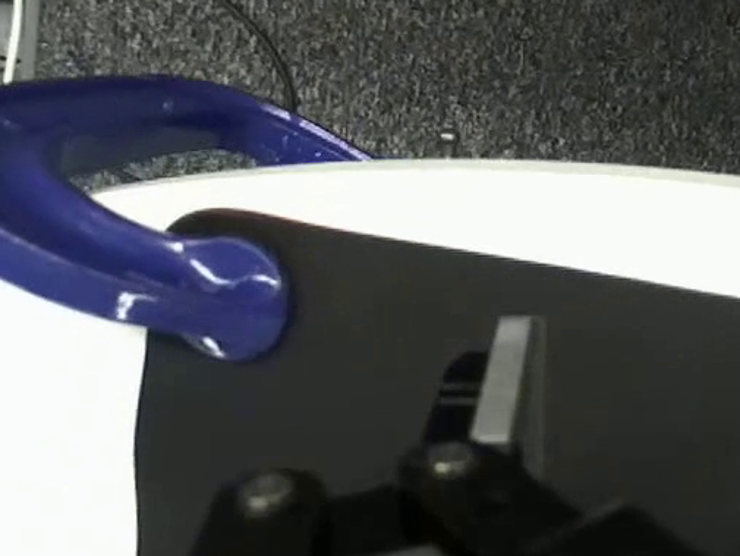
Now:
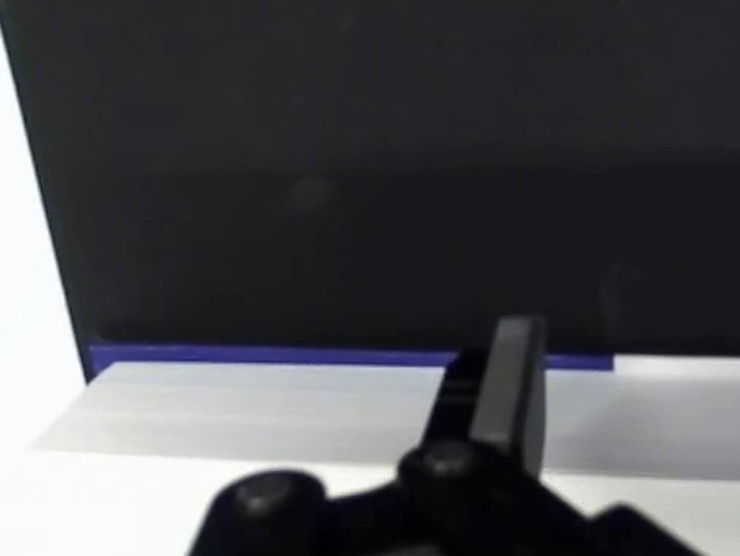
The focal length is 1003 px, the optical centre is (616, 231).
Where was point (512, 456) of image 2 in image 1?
on the gripper
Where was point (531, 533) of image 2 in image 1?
on the gripper
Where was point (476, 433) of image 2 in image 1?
on the gripper
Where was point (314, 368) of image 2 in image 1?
out of view
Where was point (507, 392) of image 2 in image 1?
on the gripper
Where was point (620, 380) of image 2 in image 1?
out of view
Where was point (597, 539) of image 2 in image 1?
on the gripper
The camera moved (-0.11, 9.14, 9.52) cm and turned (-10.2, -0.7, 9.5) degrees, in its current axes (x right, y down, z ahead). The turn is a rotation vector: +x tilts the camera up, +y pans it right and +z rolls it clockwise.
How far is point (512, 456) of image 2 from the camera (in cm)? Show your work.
Match in image 1: it moves with the camera, so can't triangulate
Depth: about 12.0 cm
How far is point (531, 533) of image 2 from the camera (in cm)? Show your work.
Match in image 1: it moves with the camera, so can't triangulate
Depth: about 10.0 cm
